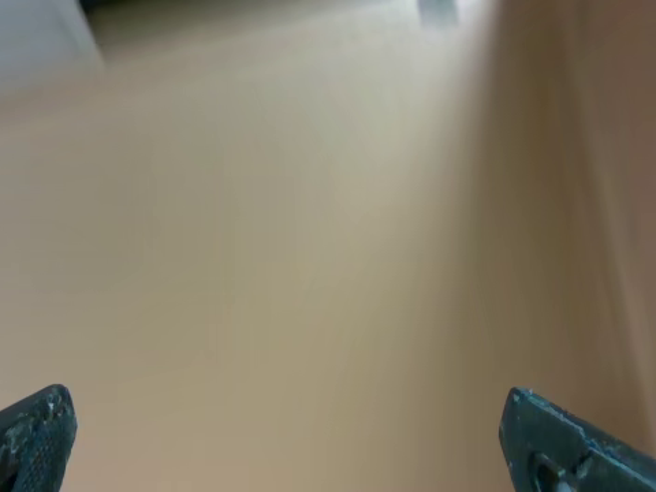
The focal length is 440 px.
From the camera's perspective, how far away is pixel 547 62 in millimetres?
536

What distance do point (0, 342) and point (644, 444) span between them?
75.9 centimetres

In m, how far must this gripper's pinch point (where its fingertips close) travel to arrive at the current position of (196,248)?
0.355

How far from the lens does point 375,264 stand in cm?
49.1

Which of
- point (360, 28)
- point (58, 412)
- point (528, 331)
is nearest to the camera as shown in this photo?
point (58, 412)

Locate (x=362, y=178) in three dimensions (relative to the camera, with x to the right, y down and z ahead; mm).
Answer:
(36, -73, 480)

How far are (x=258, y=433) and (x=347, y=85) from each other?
0.379 m

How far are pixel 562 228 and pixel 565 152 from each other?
0.300 feet

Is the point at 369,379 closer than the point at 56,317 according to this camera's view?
No

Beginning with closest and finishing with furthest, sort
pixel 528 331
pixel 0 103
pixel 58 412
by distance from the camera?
pixel 58 412, pixel 0 103, pixel 528 331

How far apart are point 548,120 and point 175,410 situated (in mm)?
530

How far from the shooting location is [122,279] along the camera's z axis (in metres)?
0.406

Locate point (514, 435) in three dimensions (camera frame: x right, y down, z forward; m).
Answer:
(0.038, 0.039, 0.094)

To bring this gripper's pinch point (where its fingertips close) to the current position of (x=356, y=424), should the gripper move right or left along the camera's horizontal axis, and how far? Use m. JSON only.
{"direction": "right", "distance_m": 0.039}

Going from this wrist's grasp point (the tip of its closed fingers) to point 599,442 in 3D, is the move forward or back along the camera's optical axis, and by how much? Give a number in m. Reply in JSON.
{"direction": "back", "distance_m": 0.022}

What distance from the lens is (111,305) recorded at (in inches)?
15.92

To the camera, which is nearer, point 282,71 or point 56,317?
point 56,317

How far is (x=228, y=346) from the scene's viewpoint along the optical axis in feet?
1.459

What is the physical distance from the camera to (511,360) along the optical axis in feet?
1.816

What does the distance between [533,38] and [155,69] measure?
0.427 m

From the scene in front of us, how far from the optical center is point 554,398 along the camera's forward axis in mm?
576

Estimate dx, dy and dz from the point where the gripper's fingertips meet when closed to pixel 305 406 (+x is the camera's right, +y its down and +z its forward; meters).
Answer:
(-0.017, 0.139, 0.383)

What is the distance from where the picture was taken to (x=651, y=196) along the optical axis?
501mm

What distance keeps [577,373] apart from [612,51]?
14.83 inches

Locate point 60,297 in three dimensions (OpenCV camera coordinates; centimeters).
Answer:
(-24.8, 4.8, 38.9)

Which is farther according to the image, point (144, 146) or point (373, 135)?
point (373, 135)

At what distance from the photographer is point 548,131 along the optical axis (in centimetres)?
54.6
